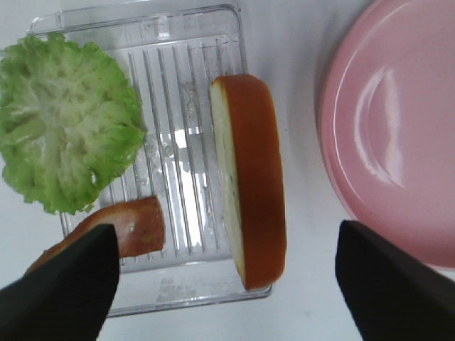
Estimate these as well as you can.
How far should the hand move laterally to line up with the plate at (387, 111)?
Lining my fingers up with the plate at (387, 111) takes a sideways move of 4.9 in right.
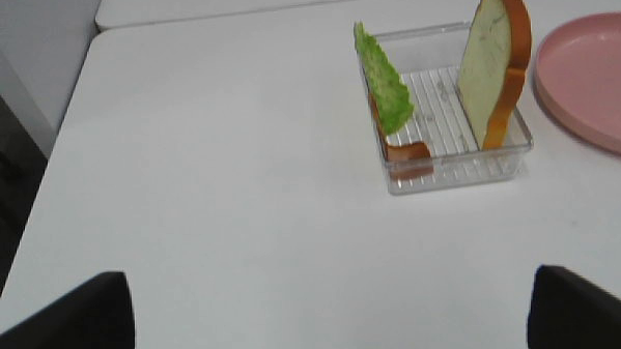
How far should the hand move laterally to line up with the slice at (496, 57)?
Lining my fingers up with the slice at (496, 57) takes a sideways move of 6.0 in right.
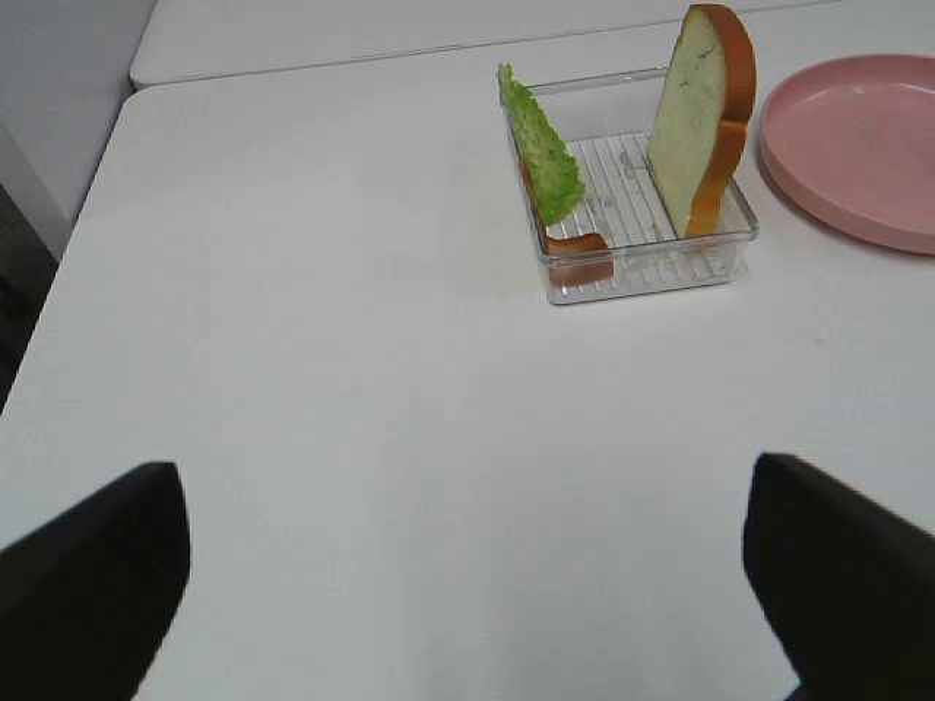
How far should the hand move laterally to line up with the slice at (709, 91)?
Lining my fingers up with the slice at (709, 91) takes a sideways move of 6.0 in right.
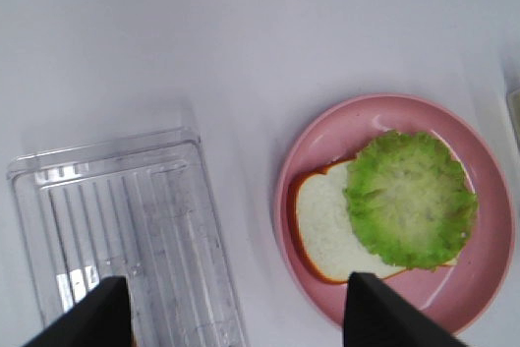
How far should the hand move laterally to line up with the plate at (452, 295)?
Lining my fingers up with the plate at (452, 295) takes a sideways move of 7.5 in right.
